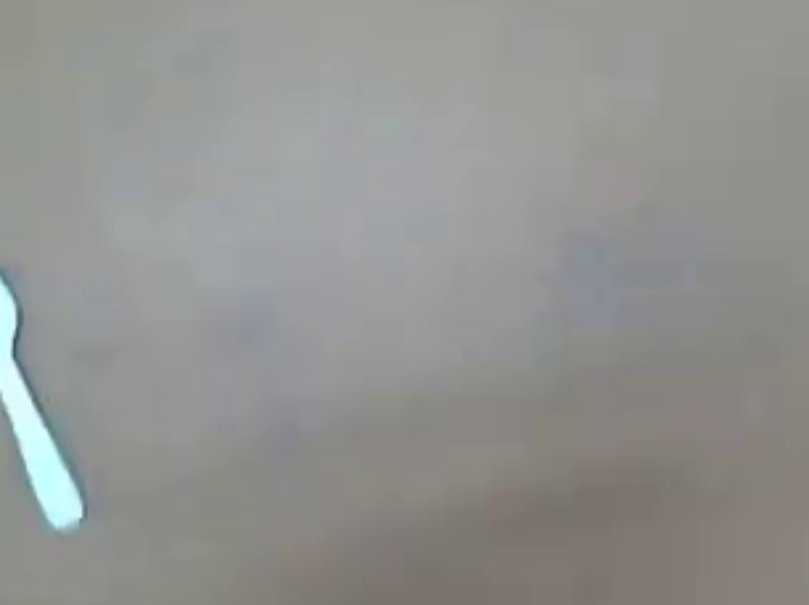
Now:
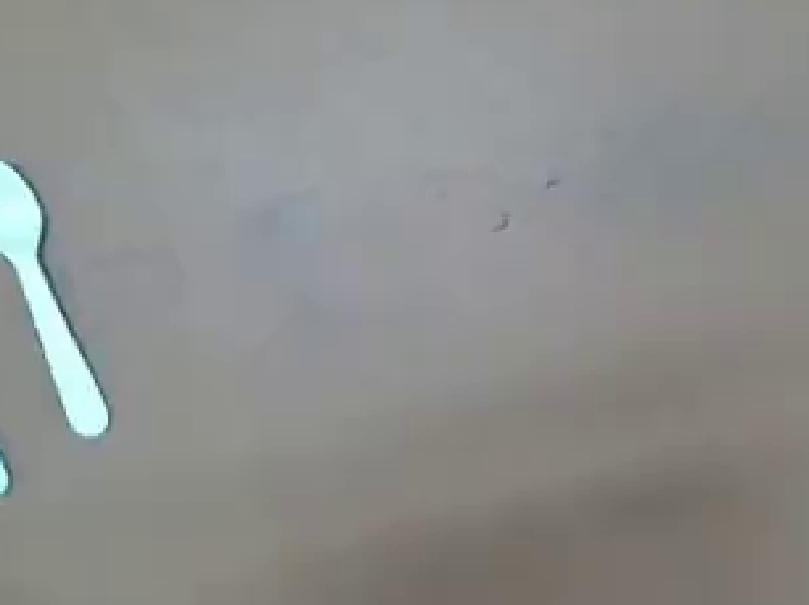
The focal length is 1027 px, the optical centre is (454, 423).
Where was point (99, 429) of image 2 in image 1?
[73, 521]
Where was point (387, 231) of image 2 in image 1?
[354, 328]
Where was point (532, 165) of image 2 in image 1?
[494, 265]
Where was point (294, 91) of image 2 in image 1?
[265, 194]
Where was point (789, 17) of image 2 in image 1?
[734, 127]
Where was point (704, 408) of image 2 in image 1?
[658, 493]
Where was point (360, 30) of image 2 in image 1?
[329, 137]
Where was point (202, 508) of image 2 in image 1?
[173, 596]
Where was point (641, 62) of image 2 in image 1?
[596, 168]
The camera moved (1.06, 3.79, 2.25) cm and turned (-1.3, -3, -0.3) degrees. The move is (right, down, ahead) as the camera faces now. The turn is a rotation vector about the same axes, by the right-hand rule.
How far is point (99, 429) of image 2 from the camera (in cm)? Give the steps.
Match in image 1: (73, 521)
Lens distortion: small
Corrected for the turn = (73, 521) rotated by (1.3, 3, 0.3) degrees = (133, 494)
Parallax in y = 494 - 429 = 65 px
Pixels from centre = 494 - 423 = 71 px
Depth = (focal length * move down - pixels from centre * move ahead) / parallax = (1027 * 3.79 - 71 * 2.25) / 65 = (3892.33 - 159.75) / 65 = 3732.58 / 65 = 57.4 cm
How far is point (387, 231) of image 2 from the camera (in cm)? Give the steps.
Match in image 1: (354, 328)
Lens distortion: small
Corrected for the turn = (354, 328) rotated by (1.3, 3, 0.3) degrees = (408, 304)
Parallax in y = 304 - 231 = 73 px
Pixels from centre = 304 - 423 = -119 px
Depth = (focal length * move down - pixels from centre * move ahead) / parallax = (1027 * 3.79 - (-119) * 2.25) / 73 = (3892.33 - (-267.75)) / 73 = 4160.08 / 73 = 57.0 cm
